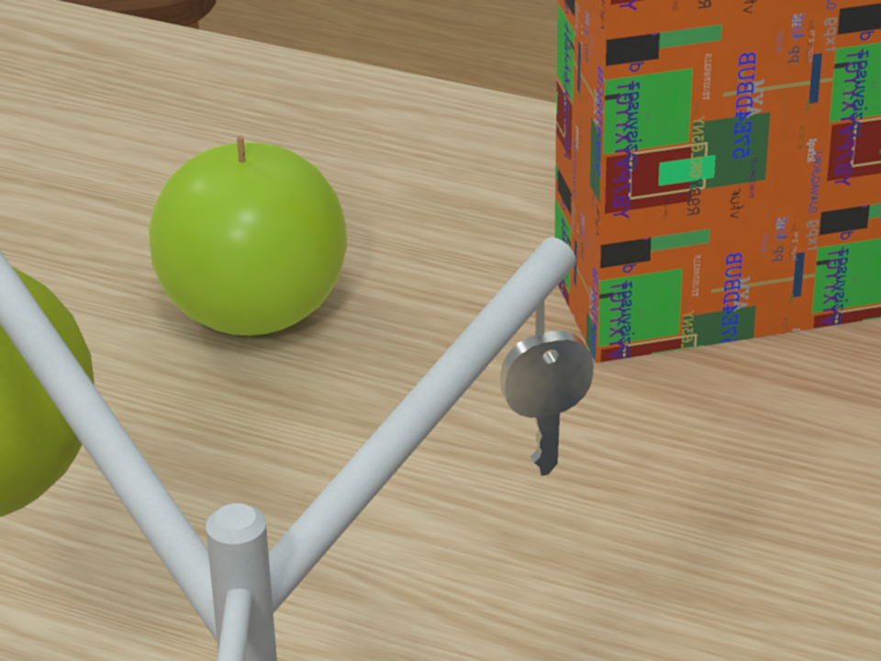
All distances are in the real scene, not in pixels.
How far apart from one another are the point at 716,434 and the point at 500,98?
0.248m

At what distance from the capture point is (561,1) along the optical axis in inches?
33.73

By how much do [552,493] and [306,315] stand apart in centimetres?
12.6

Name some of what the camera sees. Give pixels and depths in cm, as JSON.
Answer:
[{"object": "key", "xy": [546, 386], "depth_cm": 57.3}]

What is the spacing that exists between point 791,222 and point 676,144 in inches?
2.40

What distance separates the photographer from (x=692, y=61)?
0.821 metres

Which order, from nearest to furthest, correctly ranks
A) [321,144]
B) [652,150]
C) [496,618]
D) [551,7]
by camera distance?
[496,618], [652,150], [321,144], [551,7]

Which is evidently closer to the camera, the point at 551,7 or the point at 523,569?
the point at 523,569

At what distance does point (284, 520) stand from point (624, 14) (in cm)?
20.8

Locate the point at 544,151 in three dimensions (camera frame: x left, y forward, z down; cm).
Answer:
(-4.4, 101.0, -7.6)

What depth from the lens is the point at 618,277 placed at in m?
0.867

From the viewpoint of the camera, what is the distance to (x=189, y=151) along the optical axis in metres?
1.015

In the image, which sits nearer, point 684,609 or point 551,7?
point 684,609

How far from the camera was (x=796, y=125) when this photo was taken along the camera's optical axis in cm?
84.7

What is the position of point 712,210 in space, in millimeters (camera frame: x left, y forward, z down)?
(-98, 860, -43)

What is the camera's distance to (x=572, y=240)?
0.895 metres

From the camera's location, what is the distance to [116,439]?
1.717 feet

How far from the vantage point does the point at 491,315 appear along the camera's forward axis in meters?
0.544
